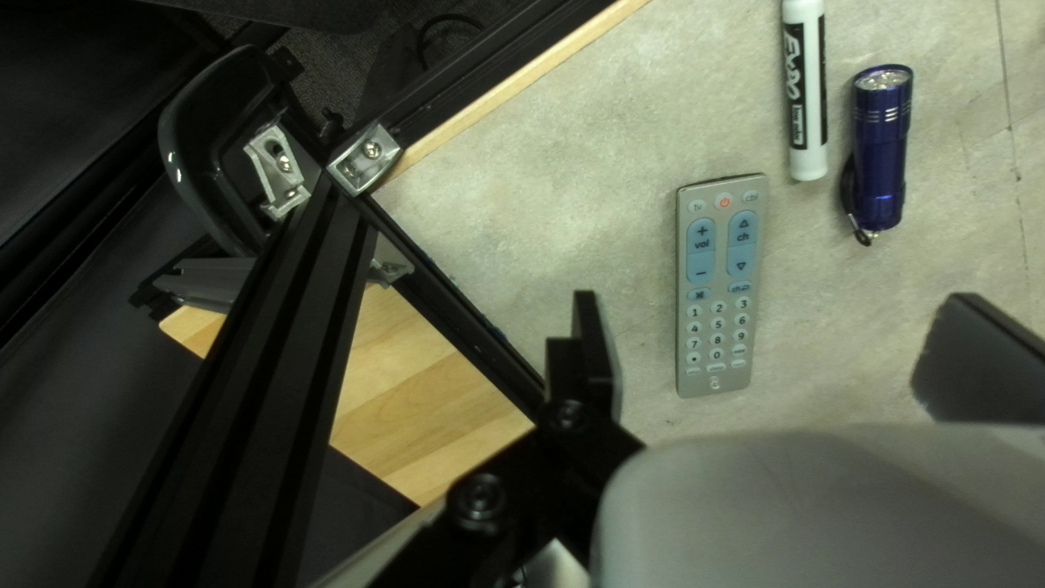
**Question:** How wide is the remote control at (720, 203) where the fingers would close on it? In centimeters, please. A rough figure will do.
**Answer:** Roughly 5 centimeters.

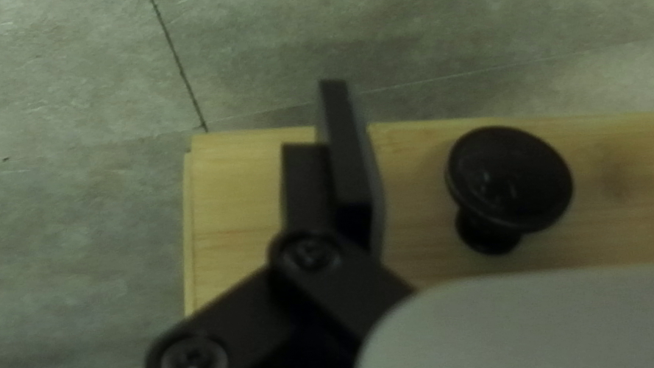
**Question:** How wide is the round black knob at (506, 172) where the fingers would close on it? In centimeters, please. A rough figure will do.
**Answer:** Roughly 3 centimeters.

